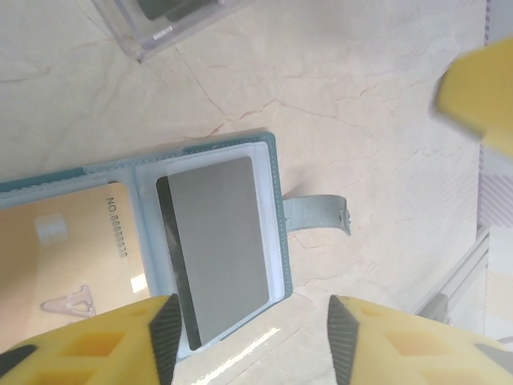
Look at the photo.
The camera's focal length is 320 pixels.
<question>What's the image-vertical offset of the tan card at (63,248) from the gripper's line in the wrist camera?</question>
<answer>Up 0.006 meters</answer>
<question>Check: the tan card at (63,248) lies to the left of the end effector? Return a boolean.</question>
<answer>True</answer>
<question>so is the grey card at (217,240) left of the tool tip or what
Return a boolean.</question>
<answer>True</answer>
